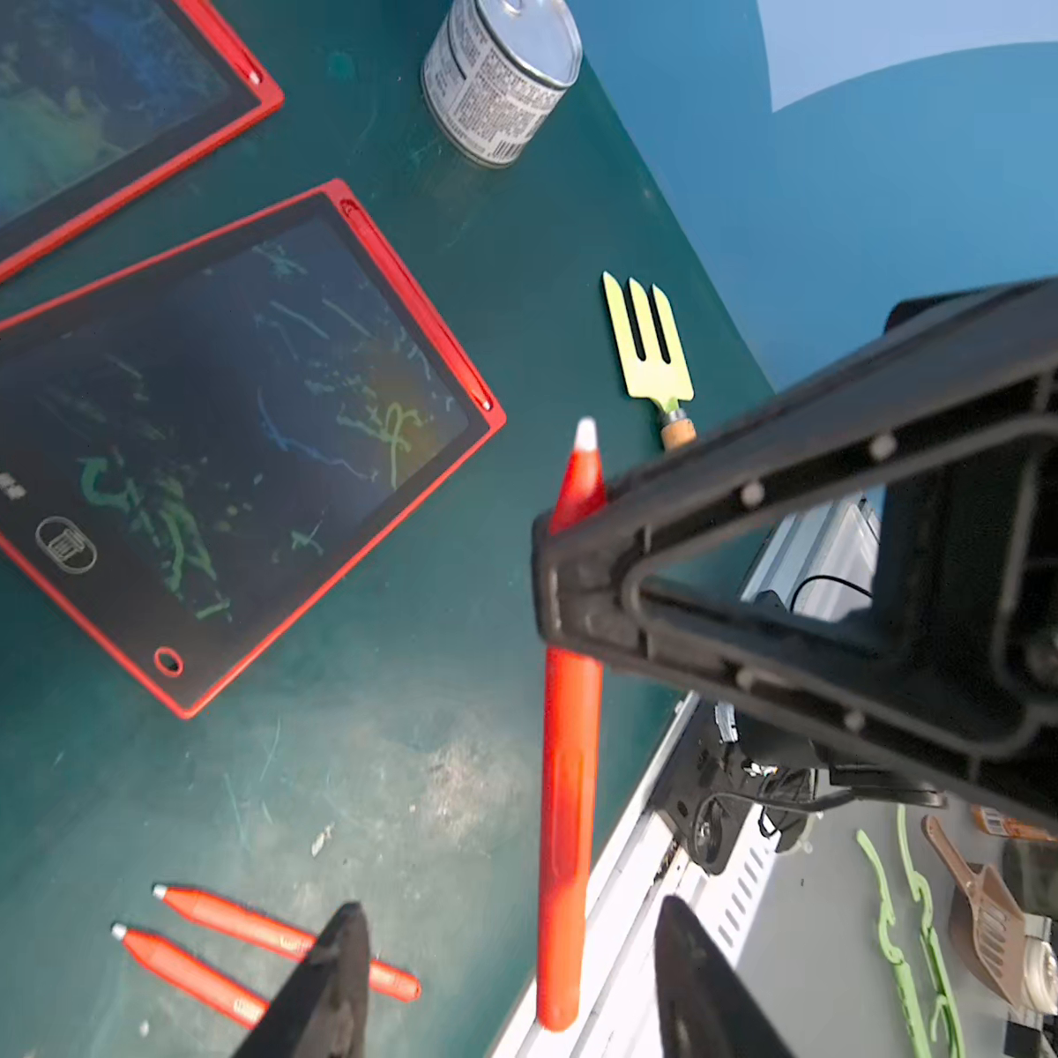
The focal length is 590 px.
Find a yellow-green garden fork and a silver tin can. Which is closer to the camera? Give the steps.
Yellow-green garden fork: pixel (651, 348), depth ≈ 42.2 cm
Silver tin can: pixel (500, 74), depth ≈ 31.1 cm
Compare the depths: 31.1 < 42.2
Closer: silver tin can
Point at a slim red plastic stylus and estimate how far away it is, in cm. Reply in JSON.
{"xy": [565, 806], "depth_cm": 10.9}
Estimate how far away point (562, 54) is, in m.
0.328
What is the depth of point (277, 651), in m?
0.247
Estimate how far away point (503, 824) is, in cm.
29.5
